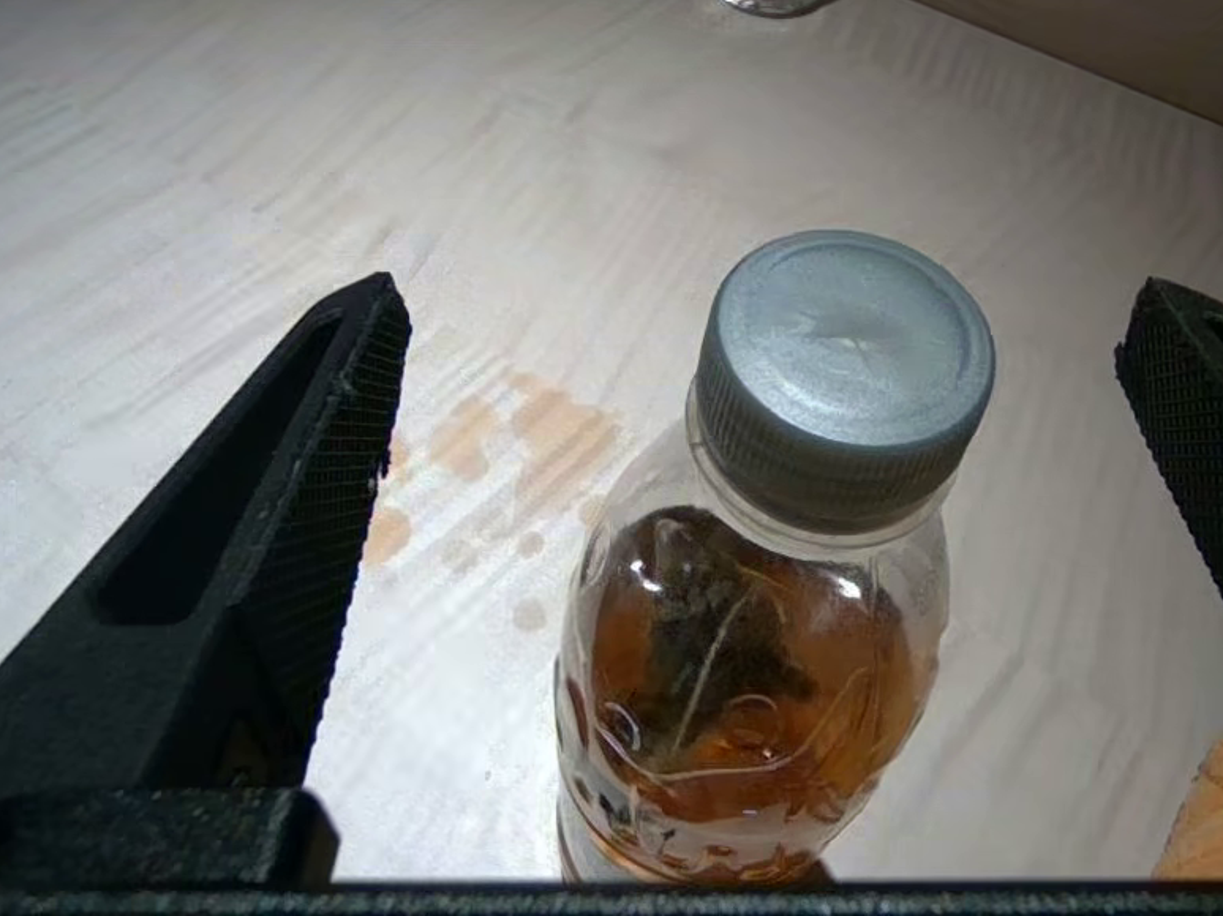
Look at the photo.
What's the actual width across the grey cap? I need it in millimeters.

30

